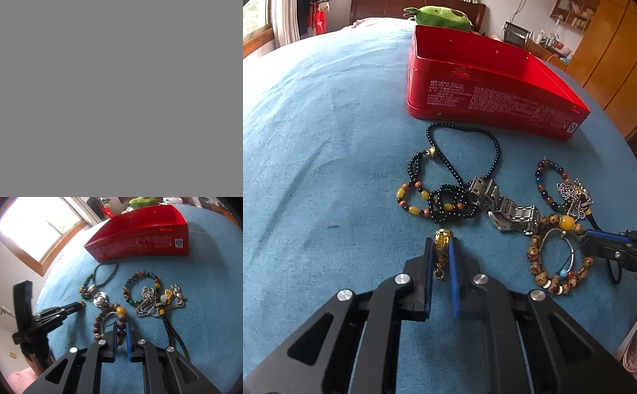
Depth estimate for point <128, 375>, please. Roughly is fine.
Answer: 0.10 m
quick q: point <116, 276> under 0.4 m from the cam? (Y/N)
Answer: Y
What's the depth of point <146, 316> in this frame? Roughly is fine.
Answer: 0.13 m
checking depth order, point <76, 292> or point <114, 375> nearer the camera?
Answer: point <114, 375>
